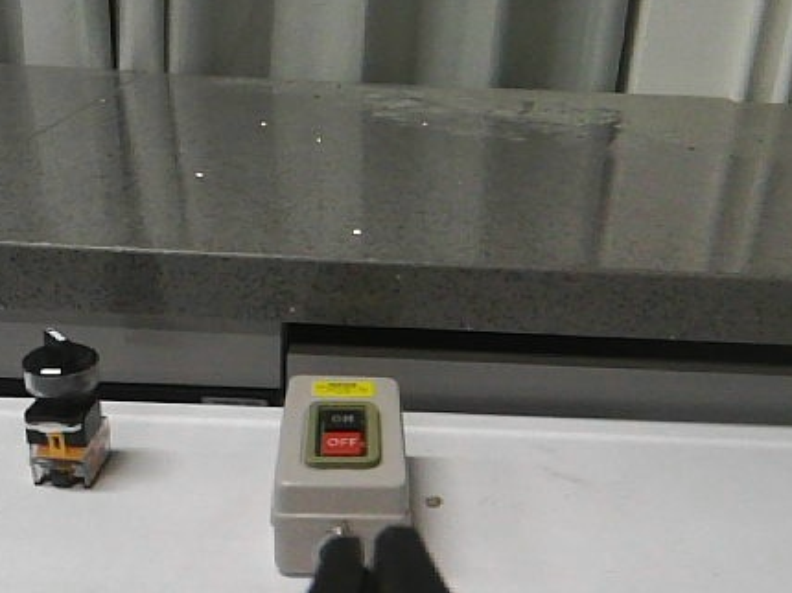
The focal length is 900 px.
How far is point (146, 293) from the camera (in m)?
0.50
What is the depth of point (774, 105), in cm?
104.3
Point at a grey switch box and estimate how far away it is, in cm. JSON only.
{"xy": [343, 459], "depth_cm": 39.0}
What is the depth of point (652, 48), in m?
1.06
